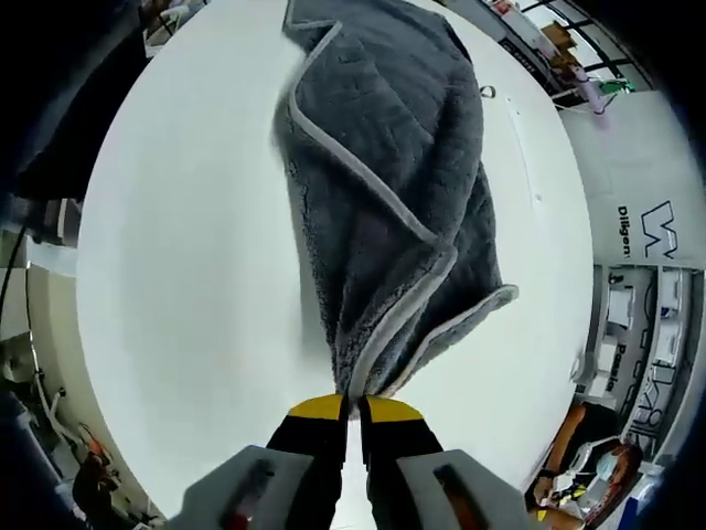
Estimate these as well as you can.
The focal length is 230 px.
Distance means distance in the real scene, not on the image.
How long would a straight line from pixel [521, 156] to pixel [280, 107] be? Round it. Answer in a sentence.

The distance of pixel [521, 156] from pixel [280, 107] is about 38 cm.

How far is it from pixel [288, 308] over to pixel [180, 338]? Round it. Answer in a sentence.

The actual distance between pixel [288, 308] and pixel [180, 338] is close to 9 cm.

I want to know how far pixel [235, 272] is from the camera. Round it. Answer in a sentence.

The camera sees pixel [235, 272] at a depth of 15 cm.

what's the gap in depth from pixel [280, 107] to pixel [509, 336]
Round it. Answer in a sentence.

Along the optical axis, pixel [509, 336] lies beyond pixel [280, 107] by 11 cm.

